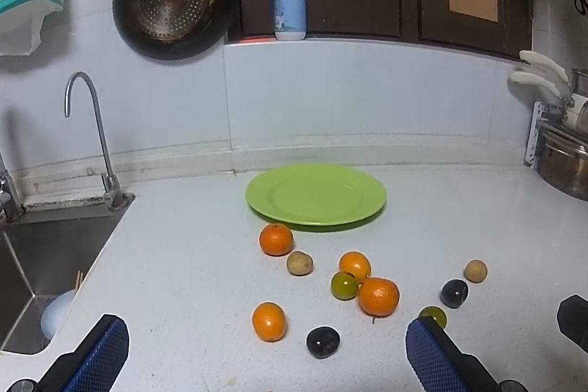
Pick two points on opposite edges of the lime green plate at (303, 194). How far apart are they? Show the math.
Actual size ≈ 21.6 cm
Opposite edges: (246, 194), (385, 194)
Size in the image = 385 - 246 = 139 px
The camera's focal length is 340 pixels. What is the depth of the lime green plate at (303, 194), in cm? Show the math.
Depth = focal length · actual size / size in the image = 340 · 21.6 / 139 = 52.8 cm
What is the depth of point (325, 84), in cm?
59.1
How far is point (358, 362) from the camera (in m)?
0.265
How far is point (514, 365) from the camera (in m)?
0.229
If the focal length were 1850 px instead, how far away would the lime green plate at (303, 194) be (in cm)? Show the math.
Depth = focal length · actual size / size in the image = 1850 · 21.6 / 139 = 287.5 cm
